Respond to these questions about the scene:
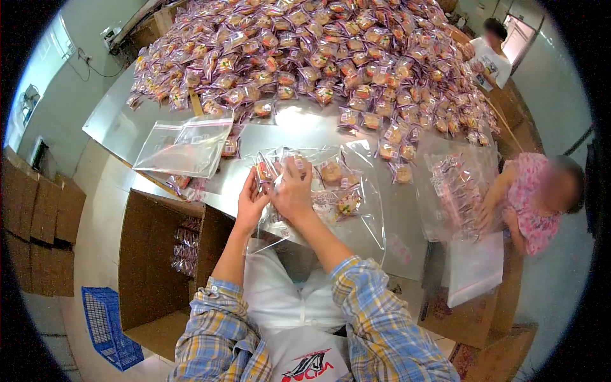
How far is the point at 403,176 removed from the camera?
0.539 metres

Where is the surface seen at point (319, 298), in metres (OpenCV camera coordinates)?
(0.052, 0.316, 0.502)

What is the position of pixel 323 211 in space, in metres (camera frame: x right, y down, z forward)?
(0.059, 0.060, 0.516)

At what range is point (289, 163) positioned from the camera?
0.471 metres

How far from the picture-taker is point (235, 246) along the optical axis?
390 millimetres

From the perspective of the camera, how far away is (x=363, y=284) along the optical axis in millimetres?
297

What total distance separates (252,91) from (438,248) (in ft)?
2.618

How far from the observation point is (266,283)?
19.44 inches

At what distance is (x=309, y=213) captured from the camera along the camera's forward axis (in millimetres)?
445

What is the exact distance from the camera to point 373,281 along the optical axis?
300mm

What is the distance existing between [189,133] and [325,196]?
48.9 centimetres

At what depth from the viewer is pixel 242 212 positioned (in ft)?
1.401

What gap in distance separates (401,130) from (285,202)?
18.12 inches

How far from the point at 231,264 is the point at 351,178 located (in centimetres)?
36.5

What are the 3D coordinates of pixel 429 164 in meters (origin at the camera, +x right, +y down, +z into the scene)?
(0.460, -0.090, 0.594)

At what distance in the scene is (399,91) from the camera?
58.9 centimetres
